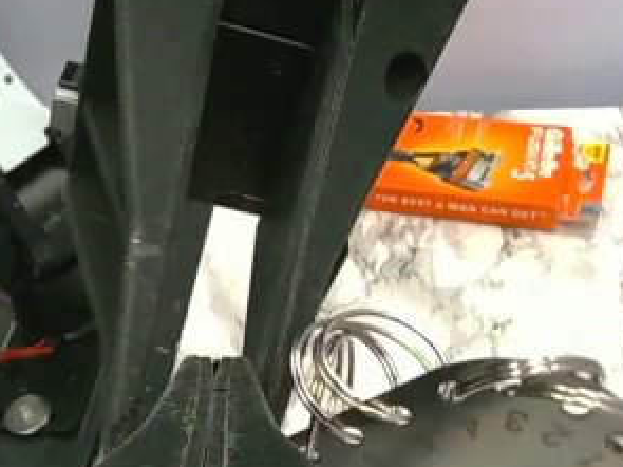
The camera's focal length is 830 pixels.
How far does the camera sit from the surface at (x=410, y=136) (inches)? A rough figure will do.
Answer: approximately 27 inches
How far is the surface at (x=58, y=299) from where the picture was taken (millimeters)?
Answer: approximately 536 millimeters
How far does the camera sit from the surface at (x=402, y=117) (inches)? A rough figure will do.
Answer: approximately 6 inches
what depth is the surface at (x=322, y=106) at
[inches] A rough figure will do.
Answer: approximately 6 inches
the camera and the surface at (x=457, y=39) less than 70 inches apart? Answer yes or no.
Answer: yes
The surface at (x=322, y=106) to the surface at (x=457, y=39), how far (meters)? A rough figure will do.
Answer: approximately 0.60 meters
